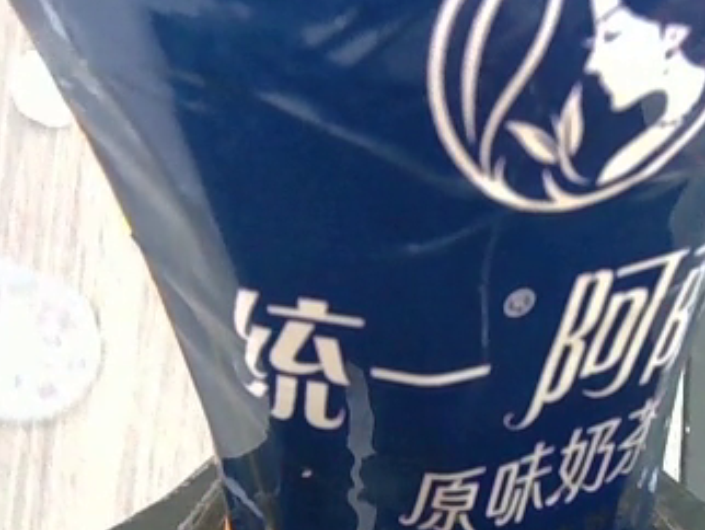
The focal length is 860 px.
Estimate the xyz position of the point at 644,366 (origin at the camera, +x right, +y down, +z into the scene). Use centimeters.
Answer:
(2.2, 0.8, 6.3)

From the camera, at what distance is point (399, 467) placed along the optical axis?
65 millimetres

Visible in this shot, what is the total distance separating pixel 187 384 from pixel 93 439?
0.047 m

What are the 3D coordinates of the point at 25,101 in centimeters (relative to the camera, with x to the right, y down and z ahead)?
(-15.2, -7.5, 43.3)

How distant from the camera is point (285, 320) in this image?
5.9 centimetres

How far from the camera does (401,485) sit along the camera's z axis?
0.066m

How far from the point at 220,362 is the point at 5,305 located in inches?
11.88

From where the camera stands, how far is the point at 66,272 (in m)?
0.406

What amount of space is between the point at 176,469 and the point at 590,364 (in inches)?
13.09

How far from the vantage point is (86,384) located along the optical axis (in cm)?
38.7

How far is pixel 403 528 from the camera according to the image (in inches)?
2.72

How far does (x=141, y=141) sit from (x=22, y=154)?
0.400 metres

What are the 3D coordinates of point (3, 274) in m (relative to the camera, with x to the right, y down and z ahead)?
(-0.134, 0.005, 0.350)

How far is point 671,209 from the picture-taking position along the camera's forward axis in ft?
0.183

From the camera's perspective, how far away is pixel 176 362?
38.3 cm

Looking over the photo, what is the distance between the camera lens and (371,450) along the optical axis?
0.064 meters
